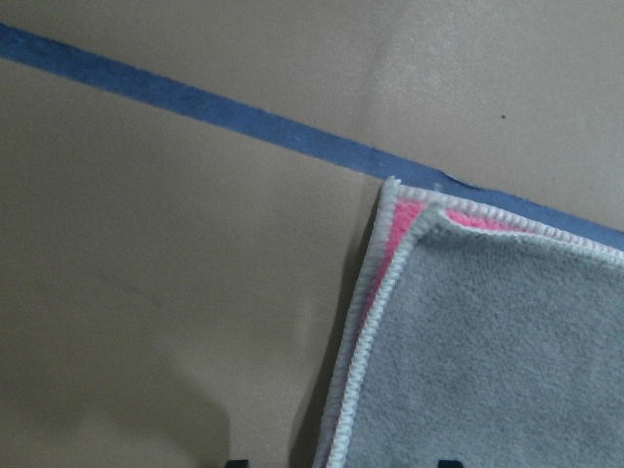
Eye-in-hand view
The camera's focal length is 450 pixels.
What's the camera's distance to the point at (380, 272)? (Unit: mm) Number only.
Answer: 167
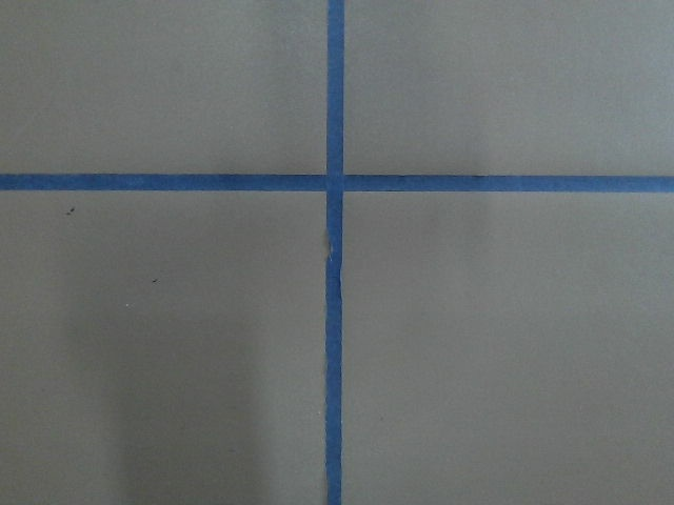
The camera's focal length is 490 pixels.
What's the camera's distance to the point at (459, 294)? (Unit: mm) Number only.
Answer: 305
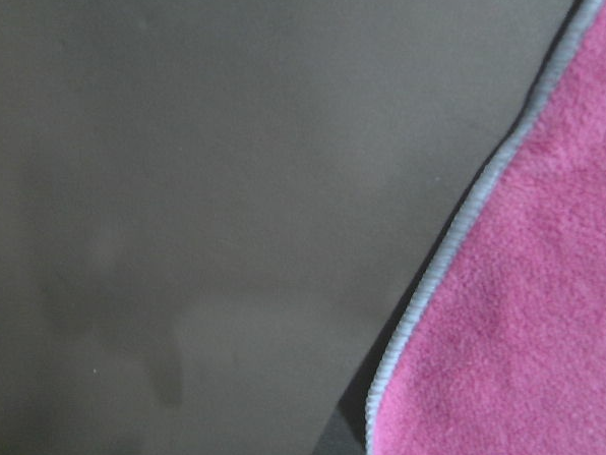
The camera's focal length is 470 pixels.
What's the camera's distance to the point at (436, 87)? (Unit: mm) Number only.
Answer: 161
